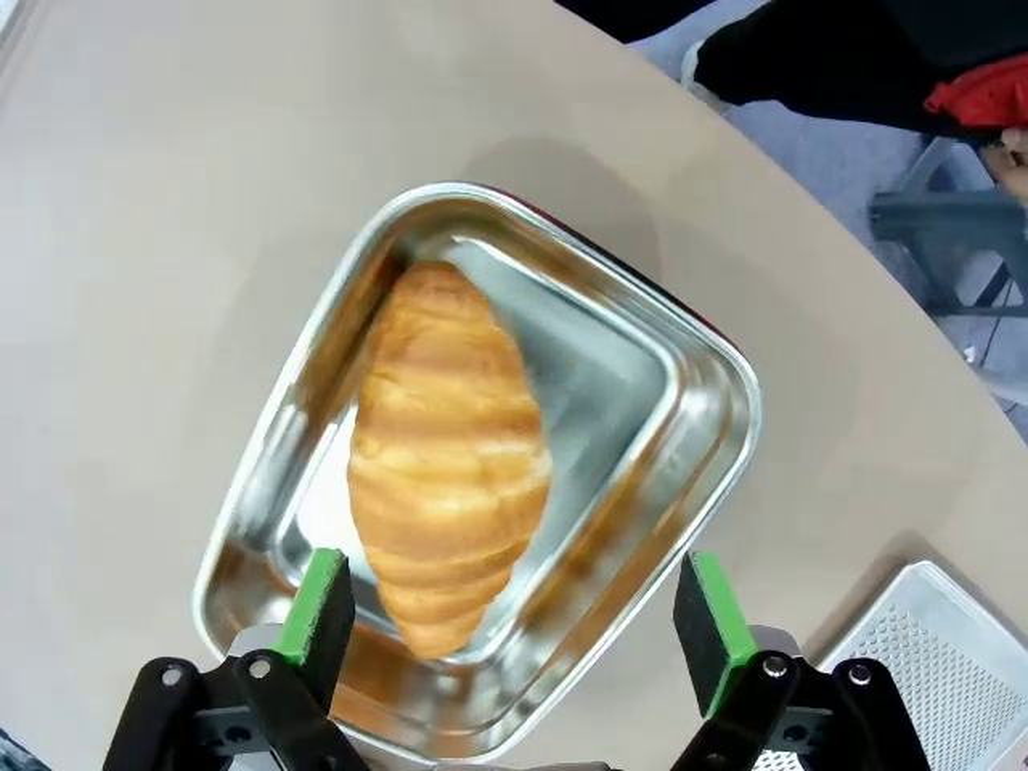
Would you mind estimating how wide the golden croissant is? 2.6in
Give me the depth of the golden croissant. 6.7in
Tell me how far it is between the golden croissant at (x=445, y=452) and the square steel container at (x=707, y=421). 3.3in
